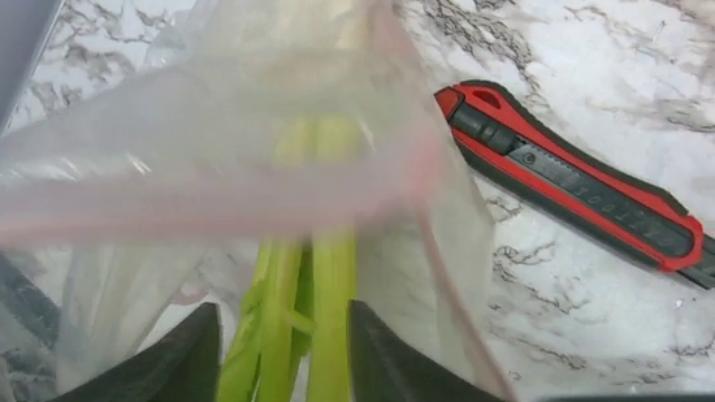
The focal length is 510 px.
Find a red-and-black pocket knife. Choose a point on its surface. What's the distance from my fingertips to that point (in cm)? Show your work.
Where the fingertips would meet: pixel (281, 315), depth ≈ 14.9 cm
Red-and-black pocket knife: pixel (573, 180), depth ≈ 24.1 cm
Forward = object depth − fingertip depth = 24.1 − 14.9 = 9.2 cm
Right of the fingertips ≈ 13.5 cm
Down from the fingertips ≈ -5.2 cm
Distance = √(forward² + right² + down²) = √(9.2² + 13.5² + (-5.2)²) = 17.1 cm
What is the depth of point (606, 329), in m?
0.244
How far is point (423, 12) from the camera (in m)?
0.294
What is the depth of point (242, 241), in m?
0.331
